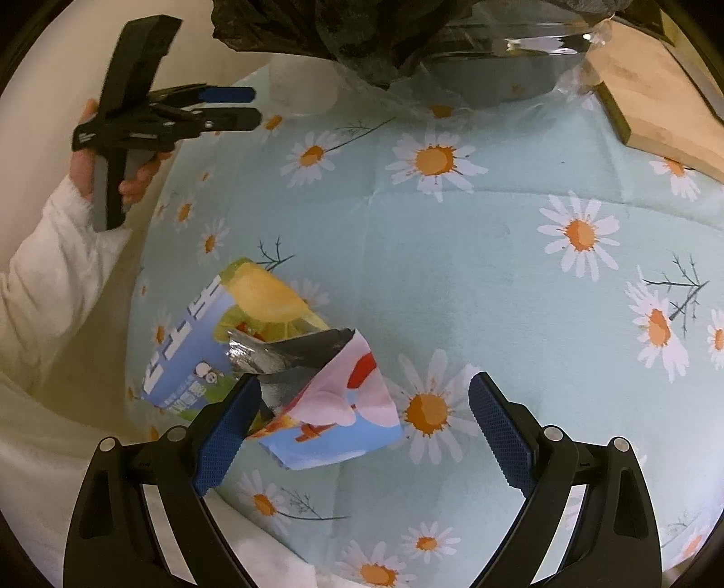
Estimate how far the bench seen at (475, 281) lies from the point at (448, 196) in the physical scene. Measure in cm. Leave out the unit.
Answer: 5.6
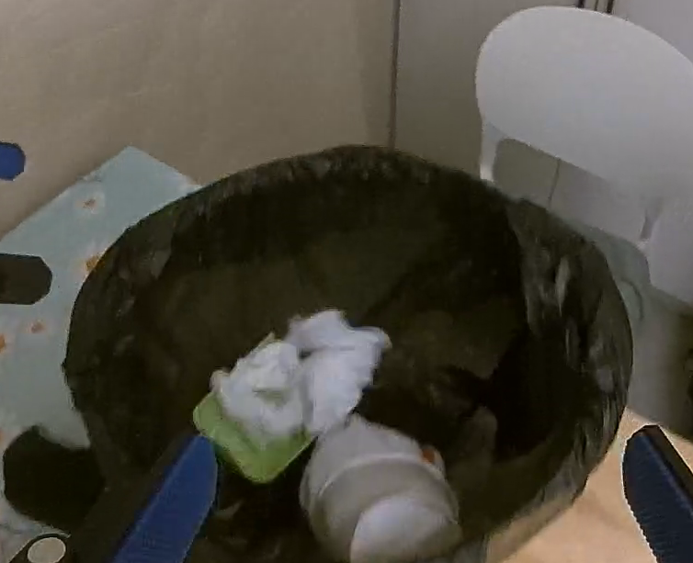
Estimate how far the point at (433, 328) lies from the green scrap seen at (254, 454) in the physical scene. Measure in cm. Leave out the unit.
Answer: 15.0
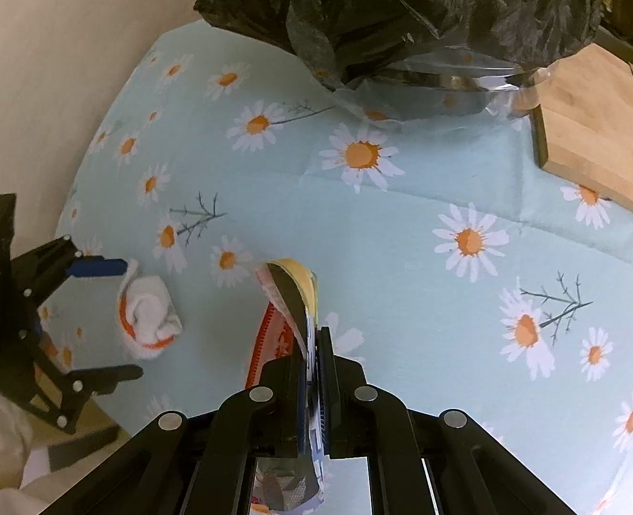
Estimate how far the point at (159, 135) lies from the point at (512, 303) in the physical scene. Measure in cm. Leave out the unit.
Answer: 38.7
